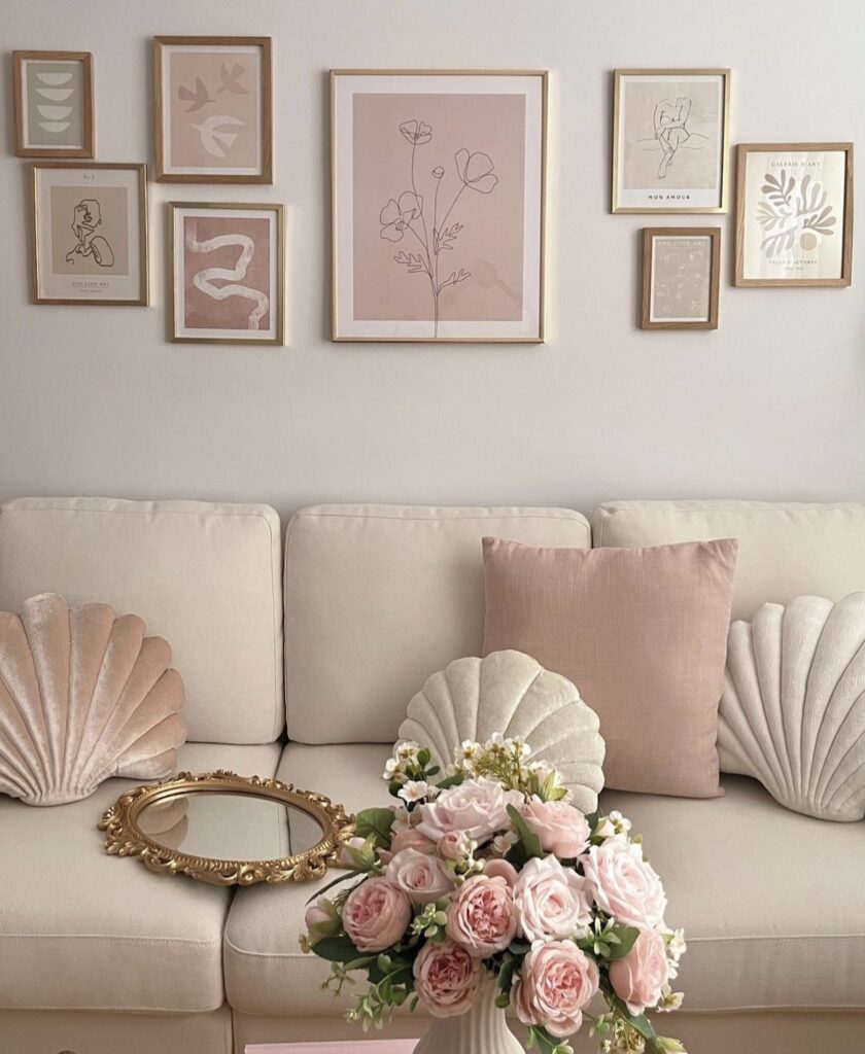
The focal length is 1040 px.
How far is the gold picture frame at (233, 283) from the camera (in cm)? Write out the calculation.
Edges: (226, 203), (226, 344)
Actual span ≈ 33.5 cm
Span in pixels = 344 − 203 = 141 px
Distance from the camera = focal length × actual span ÷ span in pixels = 1040 × 33.5 ÷ 141 = 247.1 cm
